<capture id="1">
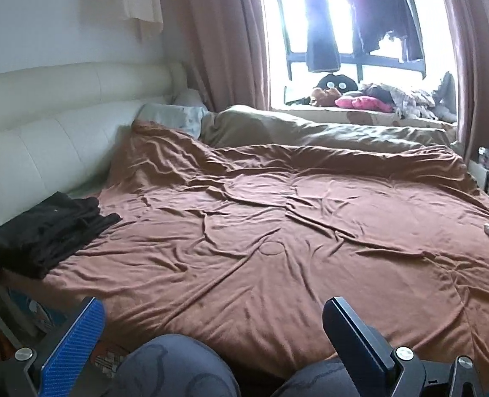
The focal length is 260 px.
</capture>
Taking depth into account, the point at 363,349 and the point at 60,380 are 11 centimetres apart.
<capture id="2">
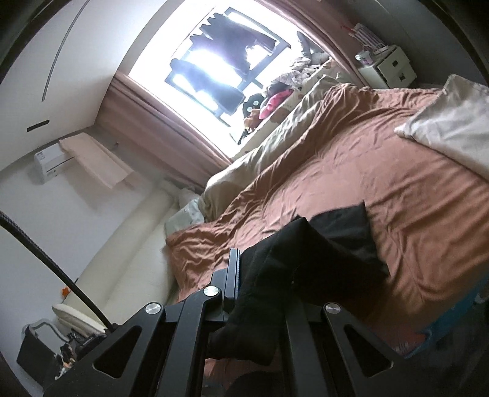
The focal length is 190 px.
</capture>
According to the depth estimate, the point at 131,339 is 5 centimetres from the camera.
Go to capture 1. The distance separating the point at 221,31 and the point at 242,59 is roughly 26 centimetres.
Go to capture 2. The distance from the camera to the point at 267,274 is 8 centimetres.
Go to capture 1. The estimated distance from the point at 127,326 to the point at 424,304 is 53 centimetres.
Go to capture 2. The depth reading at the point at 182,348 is 5 centimetres.
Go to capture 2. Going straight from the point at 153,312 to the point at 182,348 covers 2 centimetres.
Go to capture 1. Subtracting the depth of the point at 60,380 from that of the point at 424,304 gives 30 centimetres.
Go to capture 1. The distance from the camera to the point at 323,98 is 186 centimetres.
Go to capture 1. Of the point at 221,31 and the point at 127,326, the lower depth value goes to the point at 127,326.
